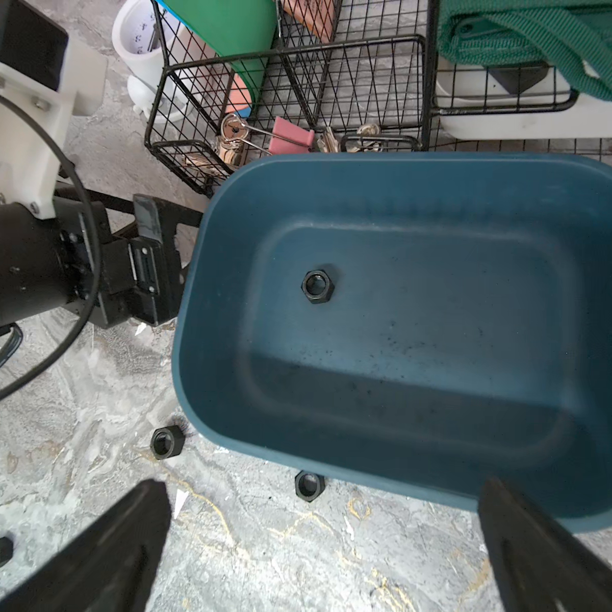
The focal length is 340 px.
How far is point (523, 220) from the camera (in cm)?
22.3
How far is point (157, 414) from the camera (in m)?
0.272
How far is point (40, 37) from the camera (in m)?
0.161
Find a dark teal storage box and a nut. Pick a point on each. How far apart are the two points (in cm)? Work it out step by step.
Dark teal storage box: pixel (439, 329), depth ≈ 23.4 cm
Nut: pixel (308, 485), depth ≈ 23.2 cm
Gap across the image ≈ 13.3 cm
Depth gap = 23.4 - 23.2 = 0.2 cm
Total distance = sqrt(gap across the image^2 + depth gap^2) = sqrt(13.3^2 + 0.2^2) = 13.3 cm
